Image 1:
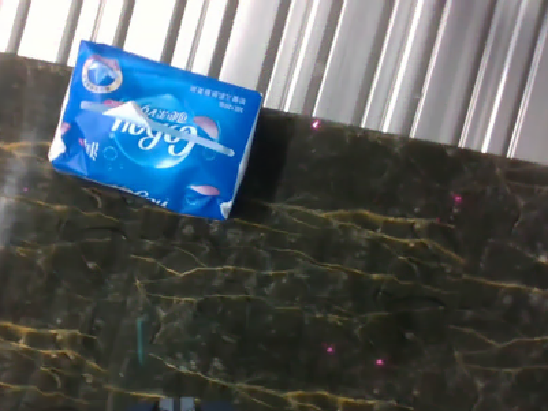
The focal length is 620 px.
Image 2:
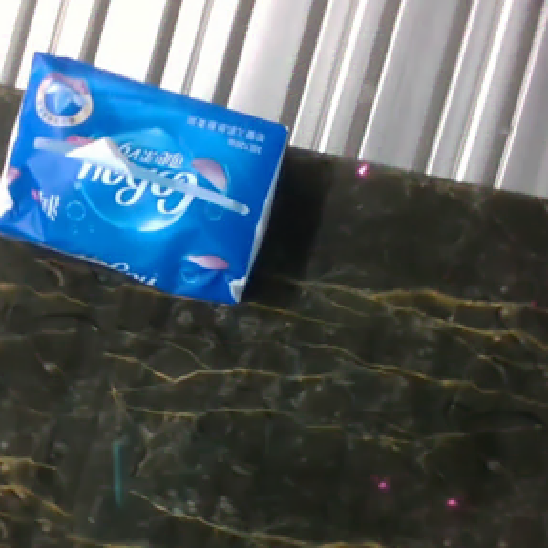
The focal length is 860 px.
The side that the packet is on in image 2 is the left.
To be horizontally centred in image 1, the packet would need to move right.
